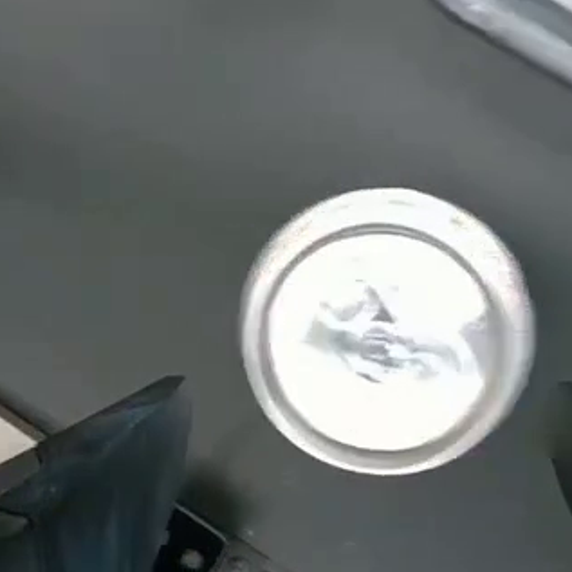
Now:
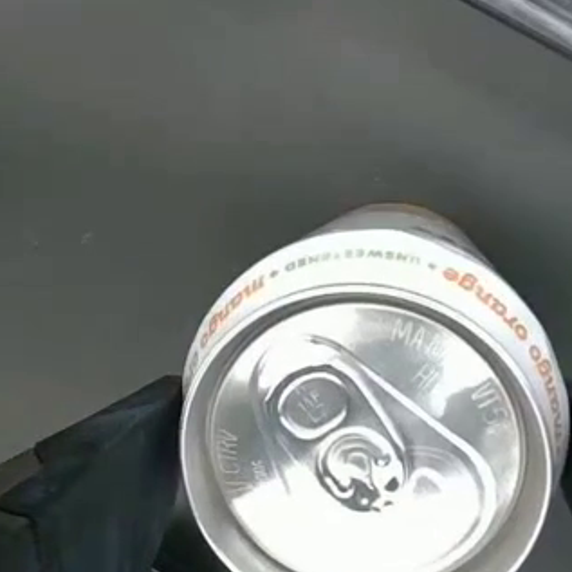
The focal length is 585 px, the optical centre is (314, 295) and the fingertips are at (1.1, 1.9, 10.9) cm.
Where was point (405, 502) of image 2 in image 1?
[410, 379]
